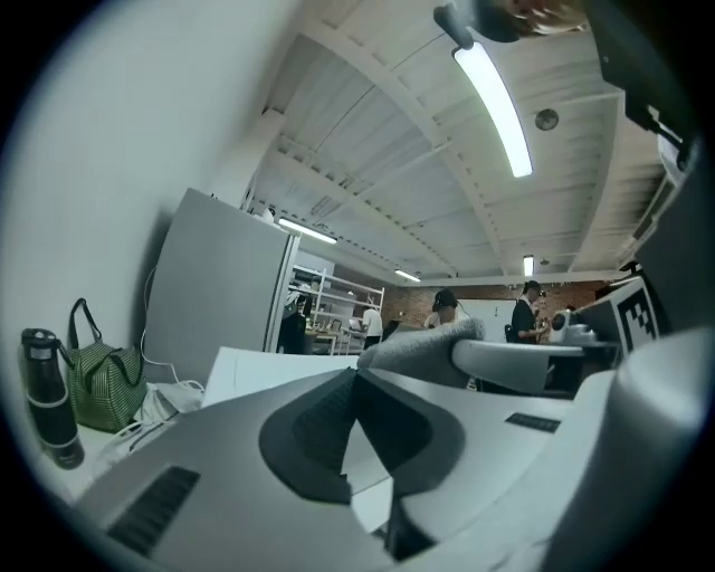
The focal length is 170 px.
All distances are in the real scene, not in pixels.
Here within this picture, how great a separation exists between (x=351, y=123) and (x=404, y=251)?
3892mm

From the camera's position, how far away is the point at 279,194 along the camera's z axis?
10.698 ft

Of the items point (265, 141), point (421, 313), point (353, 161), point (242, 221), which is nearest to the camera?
point (242, 221)

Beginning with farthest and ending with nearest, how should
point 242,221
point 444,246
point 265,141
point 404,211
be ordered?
point 444,246 > point 404,211 > point 265,141 > point 242,221

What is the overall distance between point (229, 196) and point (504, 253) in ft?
18.300

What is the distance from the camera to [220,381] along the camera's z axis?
9.94 inches

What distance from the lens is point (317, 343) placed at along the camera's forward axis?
3.992 m

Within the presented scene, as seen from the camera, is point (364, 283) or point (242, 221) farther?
point (364, 283)

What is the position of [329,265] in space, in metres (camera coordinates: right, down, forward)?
(-0.989, -0.536, 5.847)

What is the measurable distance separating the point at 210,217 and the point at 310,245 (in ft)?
14.779

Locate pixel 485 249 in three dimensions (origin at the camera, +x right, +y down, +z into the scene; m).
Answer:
(3.294, -0.795, 3.702)

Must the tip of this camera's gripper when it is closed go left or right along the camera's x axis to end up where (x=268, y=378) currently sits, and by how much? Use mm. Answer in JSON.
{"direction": "left", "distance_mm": 213}

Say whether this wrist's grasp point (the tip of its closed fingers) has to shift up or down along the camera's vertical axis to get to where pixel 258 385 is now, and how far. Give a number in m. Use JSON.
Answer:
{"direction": "down", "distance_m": 0.166}

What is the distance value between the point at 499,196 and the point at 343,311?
5.064m

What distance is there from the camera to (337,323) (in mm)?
5115

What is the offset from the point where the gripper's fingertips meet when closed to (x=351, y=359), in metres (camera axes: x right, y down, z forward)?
(-0.031, 0.251, 0.507)

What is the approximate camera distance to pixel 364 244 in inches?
201.73

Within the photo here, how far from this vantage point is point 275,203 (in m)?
3.638

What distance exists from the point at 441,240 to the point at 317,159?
3.332m

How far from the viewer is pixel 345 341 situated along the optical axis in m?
4.736

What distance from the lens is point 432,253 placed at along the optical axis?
4632 millimetres

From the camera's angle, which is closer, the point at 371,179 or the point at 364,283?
the point at 371,179

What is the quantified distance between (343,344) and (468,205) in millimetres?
4540

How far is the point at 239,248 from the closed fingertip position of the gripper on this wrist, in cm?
86.6

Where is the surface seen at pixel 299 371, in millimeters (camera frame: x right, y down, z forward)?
(-156, 248, 414)

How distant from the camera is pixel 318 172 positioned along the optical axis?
8.325 feet

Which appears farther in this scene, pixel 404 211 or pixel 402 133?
pixel 404 211
